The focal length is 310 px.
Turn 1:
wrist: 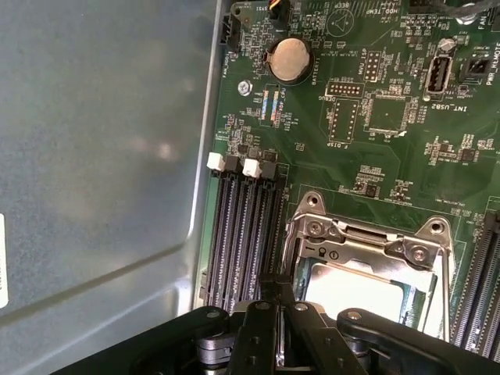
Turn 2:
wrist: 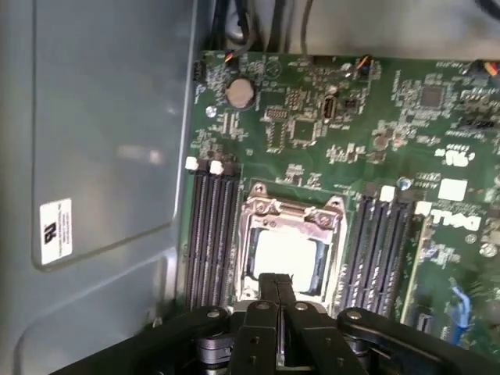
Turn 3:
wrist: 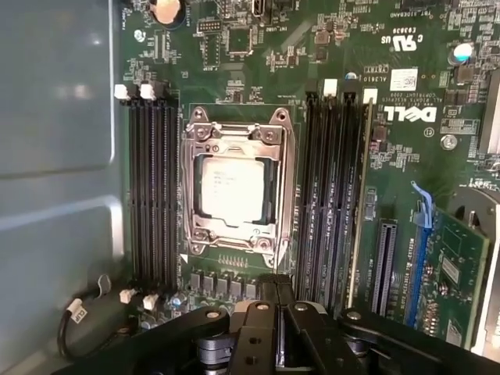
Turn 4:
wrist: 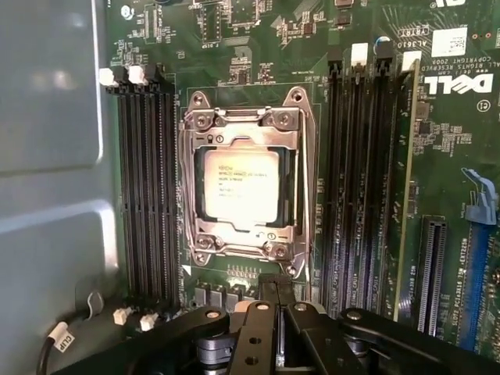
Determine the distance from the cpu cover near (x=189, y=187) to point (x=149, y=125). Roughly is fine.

Looks like 2 inches.

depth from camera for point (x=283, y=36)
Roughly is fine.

I'd say 6 inches.

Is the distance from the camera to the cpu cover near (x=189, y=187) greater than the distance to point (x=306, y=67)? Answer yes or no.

Yes

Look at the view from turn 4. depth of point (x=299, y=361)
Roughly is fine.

It's roughly 4 inches from the lens.

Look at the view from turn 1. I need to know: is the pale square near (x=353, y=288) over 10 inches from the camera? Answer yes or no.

No

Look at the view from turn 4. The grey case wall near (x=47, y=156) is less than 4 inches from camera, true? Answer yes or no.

No

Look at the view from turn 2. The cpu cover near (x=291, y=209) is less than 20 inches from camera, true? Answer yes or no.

Yes

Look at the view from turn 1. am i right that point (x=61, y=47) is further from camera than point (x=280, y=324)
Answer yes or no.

No

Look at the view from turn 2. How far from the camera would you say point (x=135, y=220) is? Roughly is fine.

Around 8 inches.

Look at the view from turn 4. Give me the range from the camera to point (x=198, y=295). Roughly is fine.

Point (x=198, y=295) sits about 7 inches away.

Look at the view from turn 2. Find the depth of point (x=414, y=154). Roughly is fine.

The camera is 8 inches from point (x=414, y=154).

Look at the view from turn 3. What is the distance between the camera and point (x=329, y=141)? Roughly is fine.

7 inches, roughly.

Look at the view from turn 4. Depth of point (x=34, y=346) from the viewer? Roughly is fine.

I'd estimate 6 inches.

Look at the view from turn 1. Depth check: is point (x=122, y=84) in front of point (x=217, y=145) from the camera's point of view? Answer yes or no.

Yes

